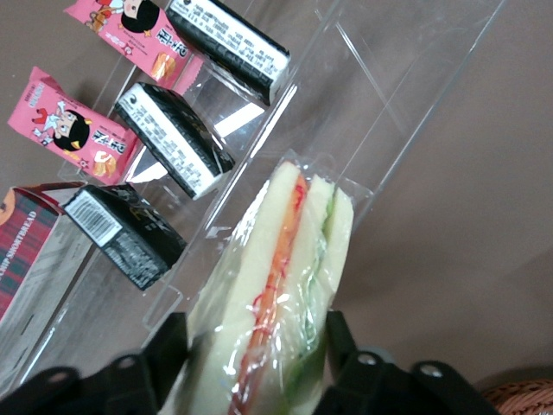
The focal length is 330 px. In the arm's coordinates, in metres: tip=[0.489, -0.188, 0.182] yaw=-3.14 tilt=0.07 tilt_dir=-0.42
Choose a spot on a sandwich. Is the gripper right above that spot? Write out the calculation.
Sandwich: at (256, 319)
Spot straight below the gripper: (259, 322)
Gap right in the image ≈ 0.002 m
Gap up in the image ≈ 0.012 m
Image right, in the arm's axes = (cos(yaw), sin(yaw)) = (cos(-3.14), sin(-3.14)) = (-1.000, -0.002)
Image up, in the arm's axes = (-sin(yaw), cos(yaw)) = (0.002, -1.000)
Move = gap right × image right + gap up × image up = 0.002 × (-1.000, -0.002) + 0.012 × (0.002, -1.000) = (-0.002, -0.012) m
New position = tip + move = (0.489, -0.188) + (-0.002, -0.012) = (0.487, -0.200) m
Length of the move = √((-0.002)² + (-0.012)²) = 0.012 m
Lined up (within 0.02 m)? 0.012 < 0.02, so yes
